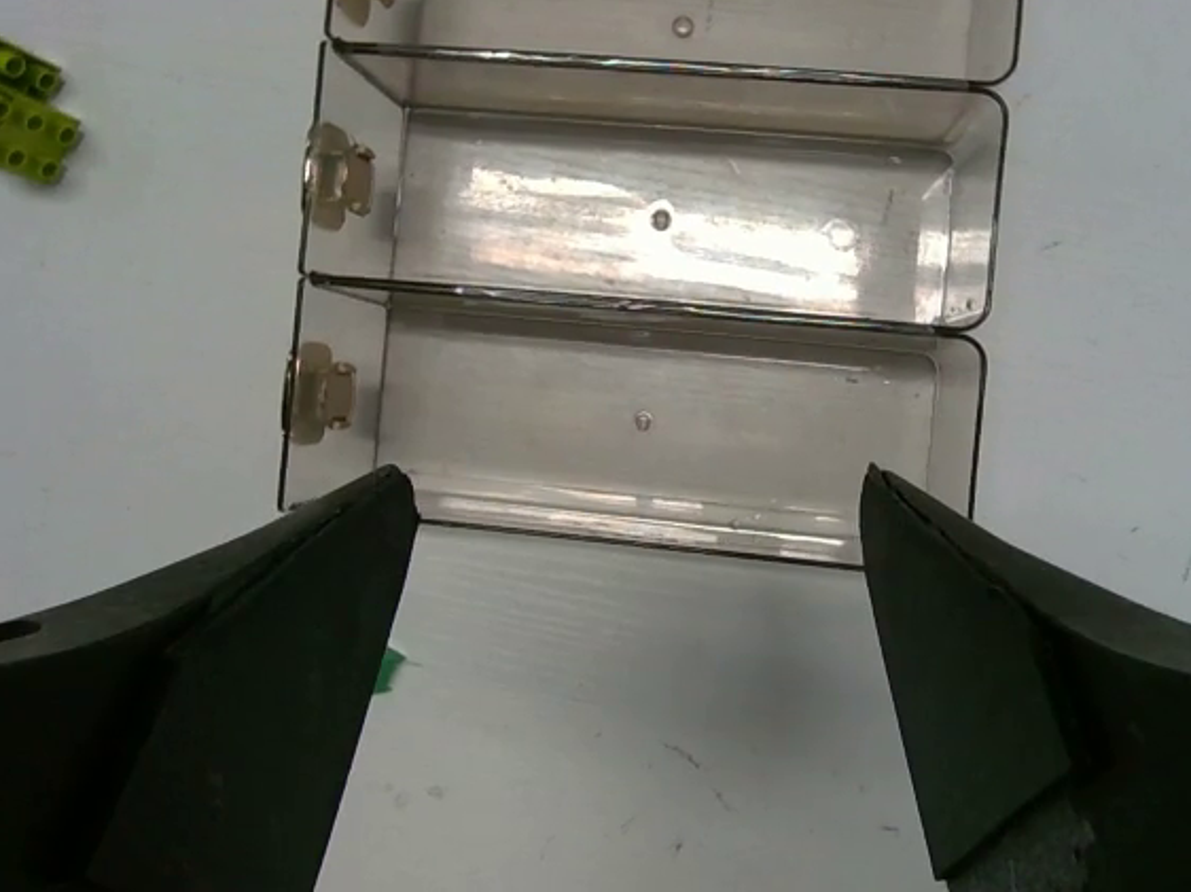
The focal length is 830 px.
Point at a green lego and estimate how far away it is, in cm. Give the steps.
Pixel: (37, 138)
Edge pixels: (11, 169), (39, 103)
Span in the image = √((39 − 11)² + (169 − 103)²) = 72 px
Actual span ≈ 2.9 cm
Depth = focal length × actual span ÷ span in the image = 830 × 2.9 ÷ 72 = 33.4 cm
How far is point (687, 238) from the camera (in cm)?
32.9
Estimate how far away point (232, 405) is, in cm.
34.5
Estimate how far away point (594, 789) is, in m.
0.33
